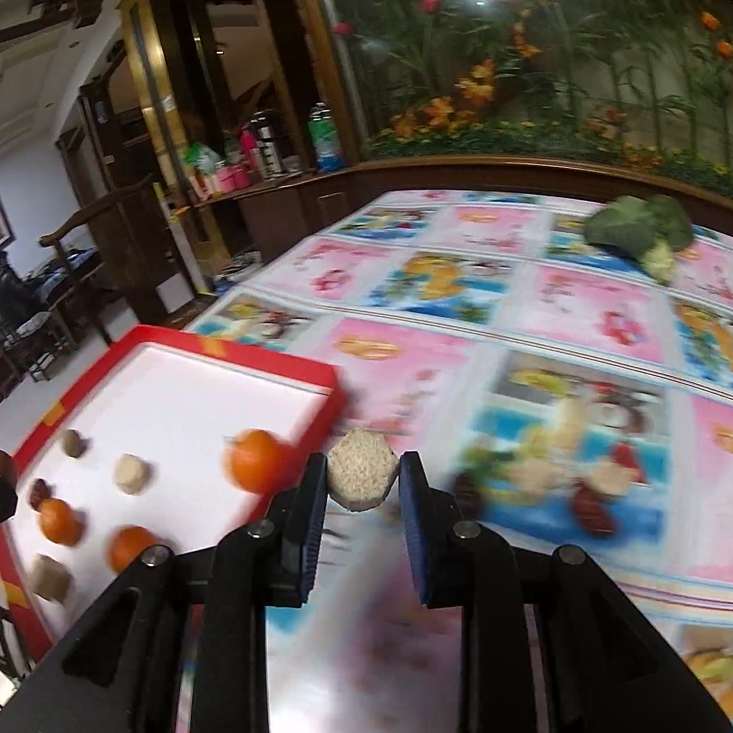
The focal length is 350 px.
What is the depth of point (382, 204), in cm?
54.4
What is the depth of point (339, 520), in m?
0.165
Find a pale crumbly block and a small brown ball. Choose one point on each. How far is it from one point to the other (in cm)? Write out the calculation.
Pale crumbly block: pixel (363, 466), depth ≈ 11.4 cm
Small brown ball: pixel (72, 441), depth ≈ 21.2 cm
Gap across the image ≈ 23.9 cm
Depth gap = 21.2 - 11.4 = 9.8 cm
Distance = √(gap across the image² + depth gap²) = √(23.9² + 9.8²) = 25.8 cm
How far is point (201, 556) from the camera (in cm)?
6.9
